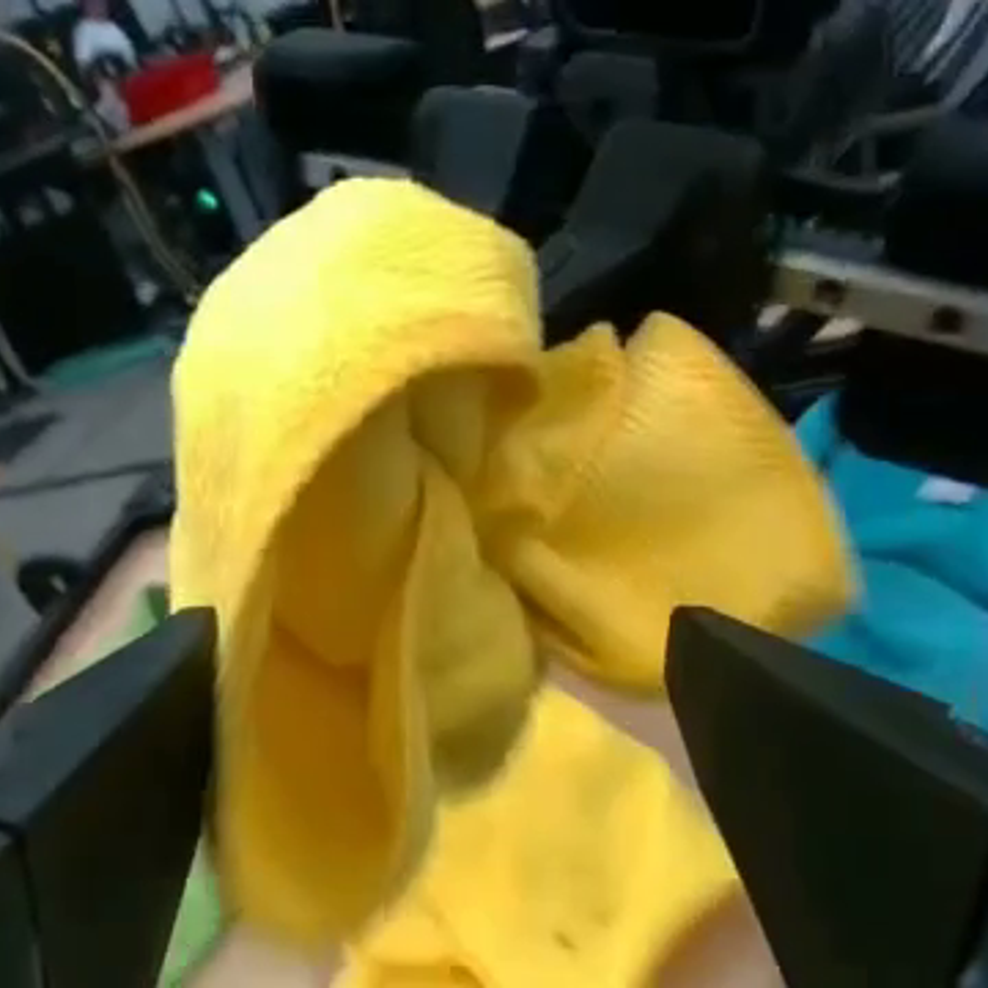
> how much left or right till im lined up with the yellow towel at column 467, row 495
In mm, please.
3 millimeters right
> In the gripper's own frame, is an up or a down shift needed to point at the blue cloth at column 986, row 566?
Down
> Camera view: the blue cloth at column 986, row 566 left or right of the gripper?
Right
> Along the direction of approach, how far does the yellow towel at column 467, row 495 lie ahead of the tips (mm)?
18 millimeters
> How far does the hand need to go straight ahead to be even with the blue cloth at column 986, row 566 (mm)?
270 millimeters
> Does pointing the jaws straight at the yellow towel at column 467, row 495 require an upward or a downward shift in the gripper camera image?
Up
